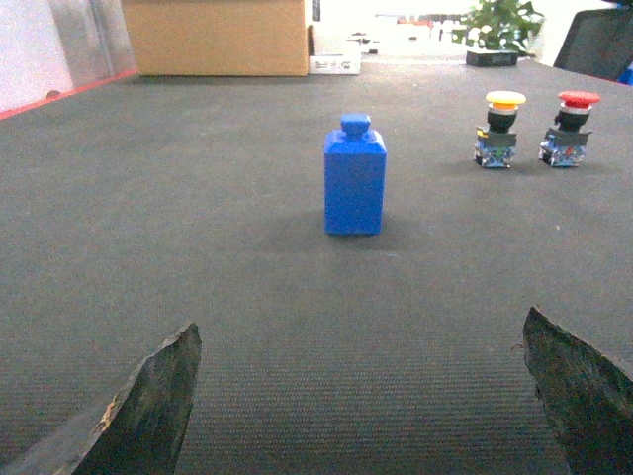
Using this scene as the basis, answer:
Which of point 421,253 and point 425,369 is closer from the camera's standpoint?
point 425,369

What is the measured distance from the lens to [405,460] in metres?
0.18

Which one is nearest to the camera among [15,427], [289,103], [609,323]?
[15,427]

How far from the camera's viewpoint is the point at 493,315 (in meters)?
0.25

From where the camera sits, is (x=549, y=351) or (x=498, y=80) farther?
(x=498, y=80)

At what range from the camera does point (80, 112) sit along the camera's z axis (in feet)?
2.33

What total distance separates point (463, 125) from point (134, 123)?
1.715 feet

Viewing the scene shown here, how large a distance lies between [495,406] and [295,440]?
0.10 metres

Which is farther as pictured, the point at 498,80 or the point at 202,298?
the point at 498,80

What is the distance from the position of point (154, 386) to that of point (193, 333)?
22 mm

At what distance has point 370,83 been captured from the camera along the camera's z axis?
950 mm

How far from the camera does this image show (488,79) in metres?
1.02

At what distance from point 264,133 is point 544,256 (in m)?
0.42

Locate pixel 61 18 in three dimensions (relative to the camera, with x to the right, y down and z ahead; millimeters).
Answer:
(-584, -512, 886)

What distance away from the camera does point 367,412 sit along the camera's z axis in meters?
0.20

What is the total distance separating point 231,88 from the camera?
889 millimetres

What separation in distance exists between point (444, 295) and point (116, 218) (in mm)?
286

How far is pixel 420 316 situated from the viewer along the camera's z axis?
0.808 ft

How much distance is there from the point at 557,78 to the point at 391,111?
0.63 meters

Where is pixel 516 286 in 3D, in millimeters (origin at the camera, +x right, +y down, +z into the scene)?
(129, 26, 268)

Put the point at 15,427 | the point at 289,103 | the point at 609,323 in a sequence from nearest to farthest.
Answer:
the point at 15,427 < the point at 609,323 < the point at 289,103

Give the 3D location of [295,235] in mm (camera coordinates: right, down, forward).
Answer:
(-24, -11, 328)

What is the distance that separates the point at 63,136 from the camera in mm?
580
